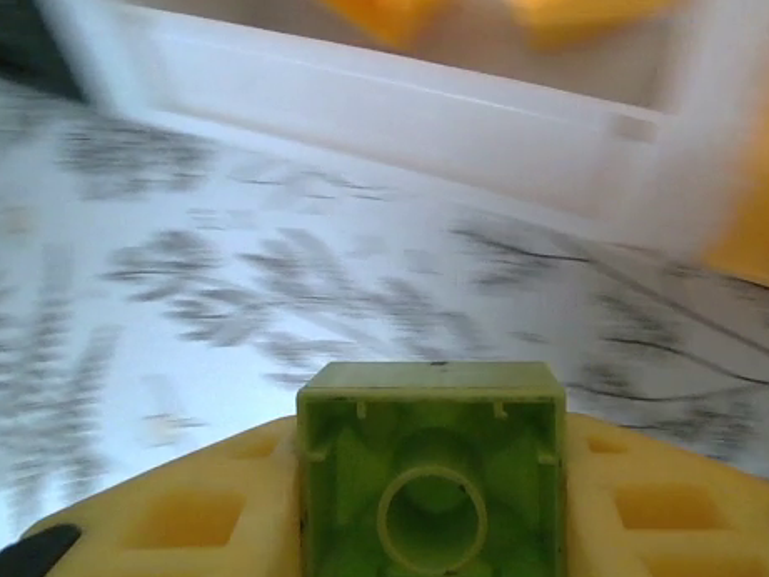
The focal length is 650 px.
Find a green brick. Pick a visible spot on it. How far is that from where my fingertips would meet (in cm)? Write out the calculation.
Where the fingertips would meet: at (430, 447), depth ≈ 9.3 cm
Green brick: at (434, 474), depth ≈ 7.5 cm
Ahead = object depth - fingertip depth = 7.5 - 9.3 = -1.8 cm
Right of the fingertips ≈ 0.0 cm
Down from the fingertips ≈ -0.4 cm
Distance = √(ahead² + right² + down²) = √((-1.8)² + 0.0² + (-0.4)²) = 1.8 cm
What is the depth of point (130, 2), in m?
0.123
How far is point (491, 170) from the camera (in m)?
0.112
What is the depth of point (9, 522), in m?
0.175
